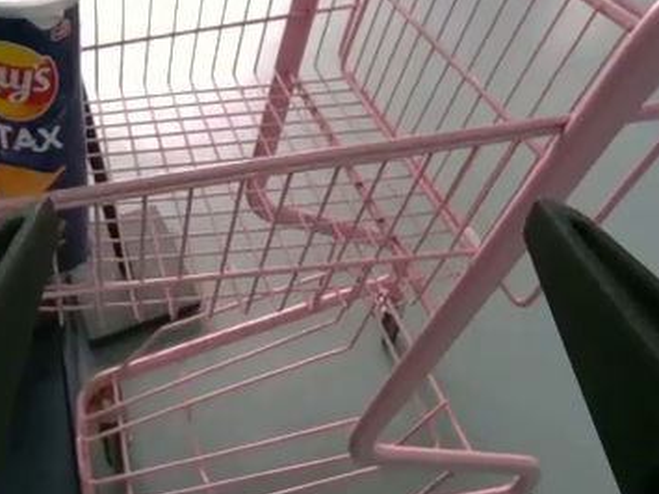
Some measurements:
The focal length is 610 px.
Input: Give me the difference in range between the point at (219, 396) and the cart at (392, 149), the first being farther.
Output: 67.9cm.
Input: Estimate how far from the lens the point at (587, 329) is.
Output: 10.4cm.
Input: The point at (43, 8) to the cart at (392, 149), how far?
Output: 19.2cm.
Input: Please identify which of the point at (43, 8) and the point at (617, 338) is nearest the camera.
Output: The point at (617, 338).
